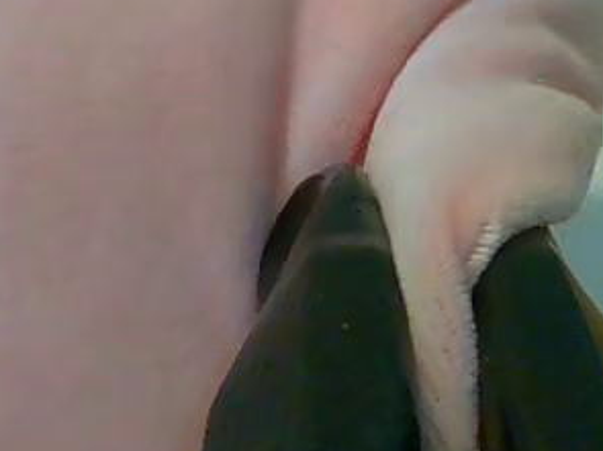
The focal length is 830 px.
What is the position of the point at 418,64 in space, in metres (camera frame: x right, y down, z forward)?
(0.014, -0.020, 0.101)

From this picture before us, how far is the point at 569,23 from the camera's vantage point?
110mm

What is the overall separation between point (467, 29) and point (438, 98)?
1.6 cm

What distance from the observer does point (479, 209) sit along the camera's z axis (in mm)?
73

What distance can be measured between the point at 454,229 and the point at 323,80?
0.040 meters

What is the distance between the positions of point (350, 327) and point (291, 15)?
0.197ft

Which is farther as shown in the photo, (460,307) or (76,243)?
(76,243)

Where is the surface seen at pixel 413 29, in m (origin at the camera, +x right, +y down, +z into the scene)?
(0.015, -0.026, 0.109)

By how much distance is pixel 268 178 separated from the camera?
98 millimetres

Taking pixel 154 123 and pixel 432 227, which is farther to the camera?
pixel 154 123

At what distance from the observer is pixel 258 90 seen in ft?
0.342

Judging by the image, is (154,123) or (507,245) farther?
(154,123)

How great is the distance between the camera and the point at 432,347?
6.6cm

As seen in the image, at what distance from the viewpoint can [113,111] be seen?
0.322 feet

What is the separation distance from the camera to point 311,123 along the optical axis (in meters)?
0.102

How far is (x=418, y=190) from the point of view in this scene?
76mm

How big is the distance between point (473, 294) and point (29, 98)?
0.056m

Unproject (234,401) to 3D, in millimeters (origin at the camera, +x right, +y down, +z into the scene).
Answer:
(-5, 13, 65)

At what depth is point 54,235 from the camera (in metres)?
0.089
